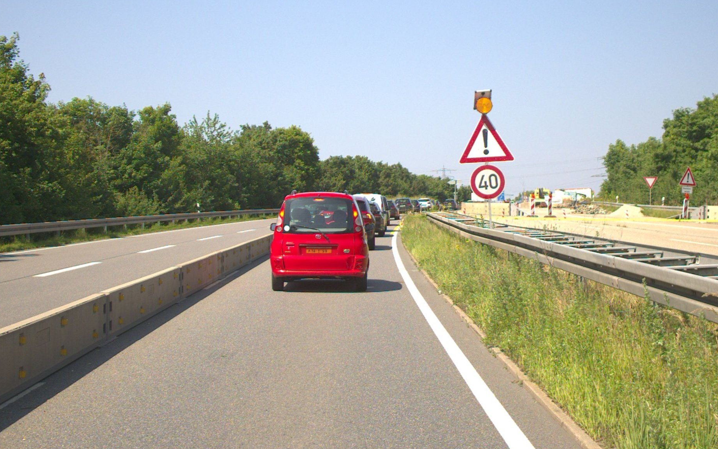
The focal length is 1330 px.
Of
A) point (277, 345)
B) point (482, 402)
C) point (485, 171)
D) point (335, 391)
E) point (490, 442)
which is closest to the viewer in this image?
point (490, 442)

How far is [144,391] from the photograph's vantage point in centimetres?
1072

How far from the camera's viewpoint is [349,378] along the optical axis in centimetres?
1147

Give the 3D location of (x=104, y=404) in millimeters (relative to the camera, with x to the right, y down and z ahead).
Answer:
(-1908, 1345, 9990)

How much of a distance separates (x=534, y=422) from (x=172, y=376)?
142 inches

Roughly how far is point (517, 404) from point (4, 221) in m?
36.6

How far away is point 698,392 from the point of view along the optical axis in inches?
316

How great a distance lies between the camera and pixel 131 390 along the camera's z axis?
1077cm

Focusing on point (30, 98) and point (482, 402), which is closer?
point (482, 402)

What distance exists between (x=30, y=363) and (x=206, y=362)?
2.60 m

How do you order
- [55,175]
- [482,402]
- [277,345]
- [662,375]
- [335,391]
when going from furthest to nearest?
[55,175] → [277,345] → [335,391] → [482,402] → [662,375]

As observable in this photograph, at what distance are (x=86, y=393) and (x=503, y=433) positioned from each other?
355 centimetres

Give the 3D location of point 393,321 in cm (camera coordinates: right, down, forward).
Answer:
(44, 123, 1697)

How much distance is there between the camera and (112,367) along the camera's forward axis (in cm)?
1210

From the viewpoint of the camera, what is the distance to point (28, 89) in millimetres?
55023

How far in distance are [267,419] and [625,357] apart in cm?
268

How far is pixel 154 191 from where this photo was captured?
7792cm

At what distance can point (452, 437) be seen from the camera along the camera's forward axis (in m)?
8.78

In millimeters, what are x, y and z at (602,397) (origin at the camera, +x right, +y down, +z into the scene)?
(1685, 1190, 9205)

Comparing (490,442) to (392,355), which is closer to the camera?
(490,442)

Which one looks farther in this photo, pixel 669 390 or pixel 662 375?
pixel 662 375

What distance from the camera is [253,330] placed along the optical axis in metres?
15.7

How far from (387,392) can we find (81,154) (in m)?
47.3
